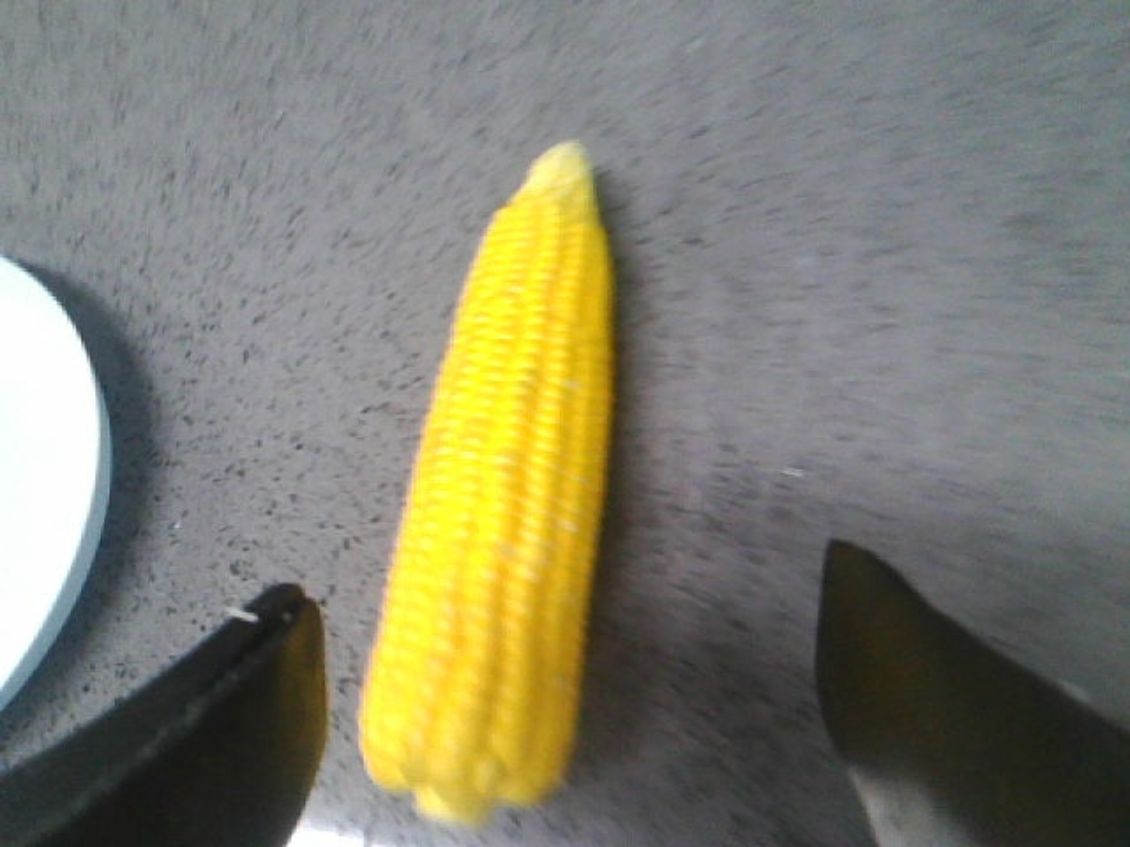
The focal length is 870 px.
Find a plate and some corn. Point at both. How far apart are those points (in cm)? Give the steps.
Plate: at (53, 413), depth ≈ 26.6 cm
Corn: at (472, 687), depth ≈ 18.4 cm
Gap across the image ≈ 14.6 cm
Depth gap = 26.6 − 18.4 = 8.2 cm
Straight-line distance = √(gap across the image² + depth gap²) = √(14.6² + 8.2²) = 16.7 cm
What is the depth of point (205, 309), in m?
0.288
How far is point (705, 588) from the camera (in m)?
0.235
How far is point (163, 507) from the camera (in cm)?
26.2
